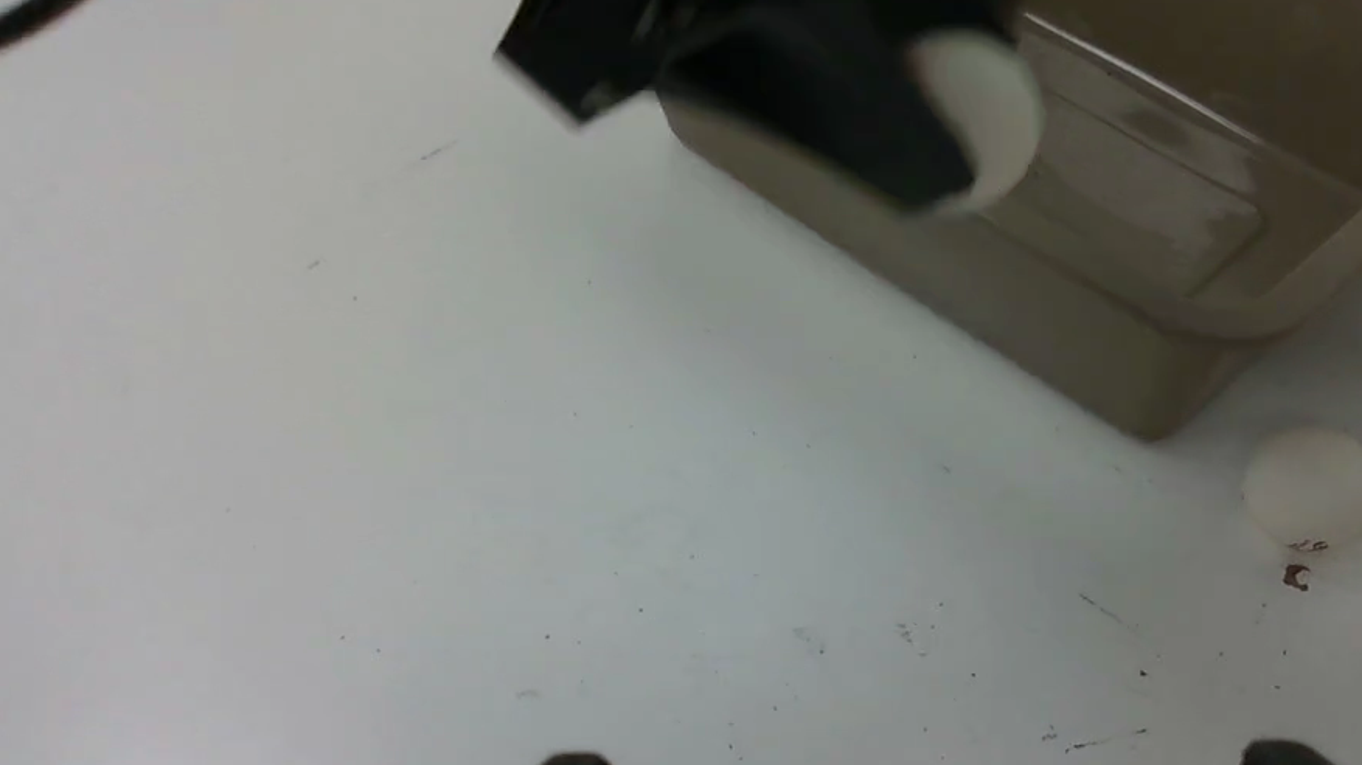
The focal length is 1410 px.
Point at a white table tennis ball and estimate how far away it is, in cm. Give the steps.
Pixel: (1313, 475)
Opposite edges: (1310, 429), (1310, 551)
Size in the image = 551 - 429 = 122 px
Actual size ≈ 3.8 cm
Depth = focal length · actual size / size in the image = 1410 · 3.8 / 122 = 43.9 cm
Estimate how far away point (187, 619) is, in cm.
42.0
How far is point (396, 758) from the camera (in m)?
0.397
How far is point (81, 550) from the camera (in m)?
0.434
